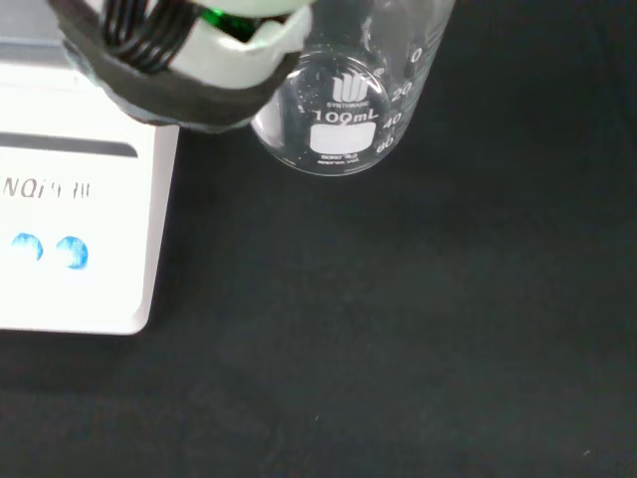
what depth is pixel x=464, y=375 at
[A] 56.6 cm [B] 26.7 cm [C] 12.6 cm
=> B
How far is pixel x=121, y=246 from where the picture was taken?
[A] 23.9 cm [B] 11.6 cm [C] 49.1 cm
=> A
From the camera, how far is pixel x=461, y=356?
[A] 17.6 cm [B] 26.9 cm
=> B
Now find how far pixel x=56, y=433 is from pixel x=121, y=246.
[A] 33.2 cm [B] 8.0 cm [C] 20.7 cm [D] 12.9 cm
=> B
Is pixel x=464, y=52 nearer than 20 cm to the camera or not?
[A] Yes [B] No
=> B
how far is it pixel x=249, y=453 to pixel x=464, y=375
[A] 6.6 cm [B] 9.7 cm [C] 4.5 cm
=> B
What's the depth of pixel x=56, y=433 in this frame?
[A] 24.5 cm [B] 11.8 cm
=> A
